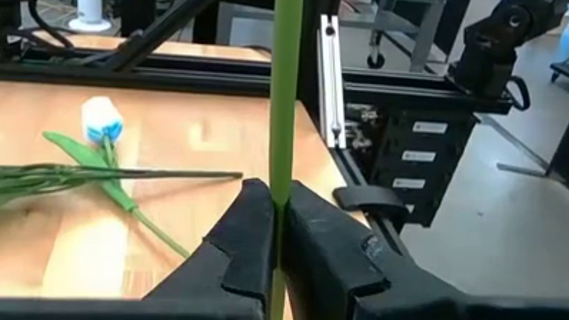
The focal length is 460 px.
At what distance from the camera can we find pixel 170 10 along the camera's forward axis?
492 mm

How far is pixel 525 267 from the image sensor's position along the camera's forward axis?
1.785 meters

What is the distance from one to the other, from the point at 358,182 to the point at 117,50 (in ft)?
0.984

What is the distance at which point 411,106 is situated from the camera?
610 mm

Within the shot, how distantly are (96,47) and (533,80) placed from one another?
12.924ft

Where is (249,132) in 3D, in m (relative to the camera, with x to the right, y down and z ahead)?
(-0.038, -0.029, 0.484)

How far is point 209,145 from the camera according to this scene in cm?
44.6

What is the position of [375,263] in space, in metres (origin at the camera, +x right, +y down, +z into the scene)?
(0.013, 0.015, 0.069)

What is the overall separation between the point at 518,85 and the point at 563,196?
6.378 ft

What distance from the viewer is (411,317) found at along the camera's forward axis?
1.84 inches

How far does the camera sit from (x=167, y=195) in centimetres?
36.7

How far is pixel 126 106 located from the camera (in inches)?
19.05

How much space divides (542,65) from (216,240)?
4.856 meters

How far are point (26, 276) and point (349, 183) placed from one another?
0.276 m

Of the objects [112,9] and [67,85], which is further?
[112,9]

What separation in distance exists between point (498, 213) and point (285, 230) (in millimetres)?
2168

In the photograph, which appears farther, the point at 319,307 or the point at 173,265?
the point at 173,265

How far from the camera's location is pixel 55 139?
0.359 meters

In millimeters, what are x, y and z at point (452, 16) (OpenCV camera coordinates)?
(1102, -956, 3151)

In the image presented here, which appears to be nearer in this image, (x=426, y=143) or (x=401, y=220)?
(x=401, y=220)

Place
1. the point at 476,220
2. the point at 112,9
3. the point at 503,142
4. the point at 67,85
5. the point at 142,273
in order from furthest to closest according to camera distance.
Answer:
1. the point at 112,9
2. the point at 503,142
3. the point at 476,220
4. the point at 67,85
5. the point at 142,273

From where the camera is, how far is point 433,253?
175.5 cm

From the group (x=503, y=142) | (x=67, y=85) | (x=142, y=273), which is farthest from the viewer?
(x=503, y=142)
